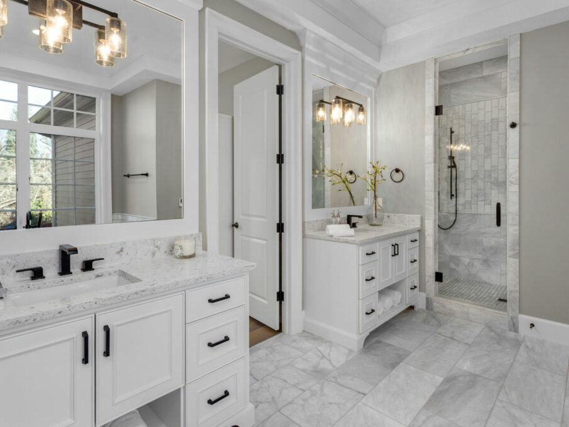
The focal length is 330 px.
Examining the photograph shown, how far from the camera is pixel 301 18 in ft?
8.63

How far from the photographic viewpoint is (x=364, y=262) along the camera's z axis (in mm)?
2677

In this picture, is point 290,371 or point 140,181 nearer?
point 140,181

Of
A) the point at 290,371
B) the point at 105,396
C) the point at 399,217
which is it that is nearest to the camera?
the point at 105,396

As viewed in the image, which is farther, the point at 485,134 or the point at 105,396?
the point at 485,134

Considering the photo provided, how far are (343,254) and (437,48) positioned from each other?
2.21 m

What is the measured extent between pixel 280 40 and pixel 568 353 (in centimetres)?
335

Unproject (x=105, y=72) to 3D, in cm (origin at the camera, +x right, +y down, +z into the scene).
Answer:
(-94, -74, 176)

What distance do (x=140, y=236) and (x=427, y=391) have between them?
2010mm

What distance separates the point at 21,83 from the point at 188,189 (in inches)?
37.4

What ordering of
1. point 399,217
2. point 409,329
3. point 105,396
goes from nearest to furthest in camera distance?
point 105,396 → point 409,329 → point 399,217

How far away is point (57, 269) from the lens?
1611 mm

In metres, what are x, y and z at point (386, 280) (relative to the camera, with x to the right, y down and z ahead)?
(0.91, 0.59, 2.95)

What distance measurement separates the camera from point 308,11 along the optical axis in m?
2.67

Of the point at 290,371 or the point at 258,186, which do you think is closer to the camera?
the point at 290,371

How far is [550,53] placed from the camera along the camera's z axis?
273 centimetres

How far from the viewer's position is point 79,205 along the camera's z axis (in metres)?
1.71

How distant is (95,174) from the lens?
5.78 ft

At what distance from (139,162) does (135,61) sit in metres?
0.57

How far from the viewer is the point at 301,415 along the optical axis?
189cm

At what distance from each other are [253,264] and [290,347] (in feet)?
4.05

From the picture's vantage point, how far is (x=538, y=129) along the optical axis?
2.79 metres

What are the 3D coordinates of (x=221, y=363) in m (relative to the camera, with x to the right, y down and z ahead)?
(-0.31, 0.74, 1.66)
